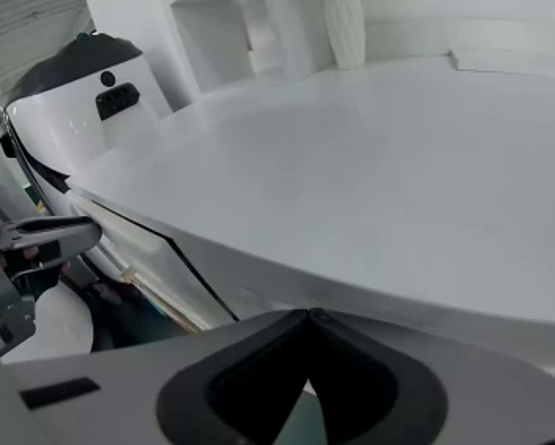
> Pixel (167, 224): less than 27 cm from camera? True or false?
true
> Range to pixel (273, 166) in centimeters?
About 16.2 cm.
> Camera-to-pixel (96, 284) range in centimeters?
About 112.6 cm from the camera.
> Compared with pixel (264, 210), is pixel (204, 5) farther from the camera? True or false?
true
> What distance is there between pixel (390, 205) and pixel (204, 5) in centimeters?
I'd say 69.7 cm.
> What depth would a depth sensor at the camera report for pixel (390, 205) in centimeters?
Roughly 10.2 cm.
> How far away does pixel (106, 302) sit from the point where this was shot in centimeters?
It's about 110.6 cm away.
